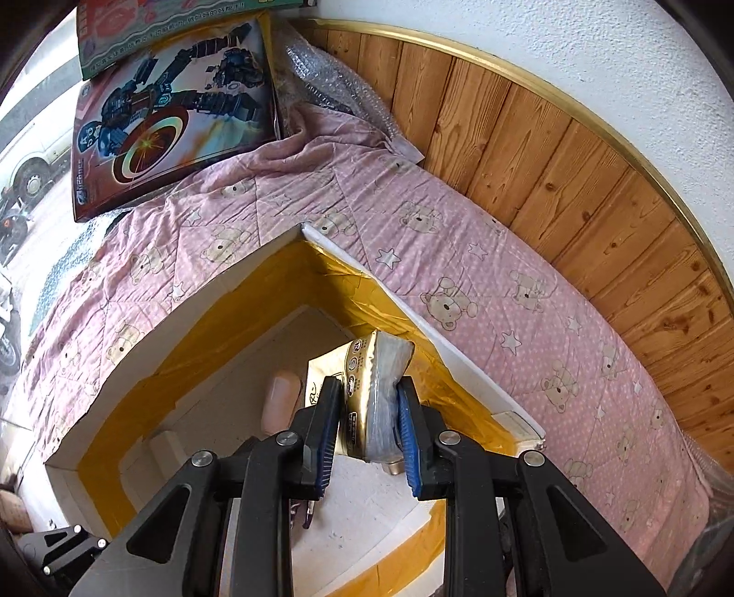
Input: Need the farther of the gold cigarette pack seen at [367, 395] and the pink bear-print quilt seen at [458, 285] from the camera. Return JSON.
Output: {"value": "pink bear-print quilt"}
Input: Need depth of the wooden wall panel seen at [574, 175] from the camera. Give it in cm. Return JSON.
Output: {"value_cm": 26.4}
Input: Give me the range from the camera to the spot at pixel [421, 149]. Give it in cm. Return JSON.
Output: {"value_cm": 42.3}
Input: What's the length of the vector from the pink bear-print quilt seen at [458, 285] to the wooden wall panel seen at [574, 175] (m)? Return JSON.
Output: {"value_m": 0.228}
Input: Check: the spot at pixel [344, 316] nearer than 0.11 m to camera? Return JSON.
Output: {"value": false}
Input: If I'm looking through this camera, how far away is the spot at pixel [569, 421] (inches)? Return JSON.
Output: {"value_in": 10.3}
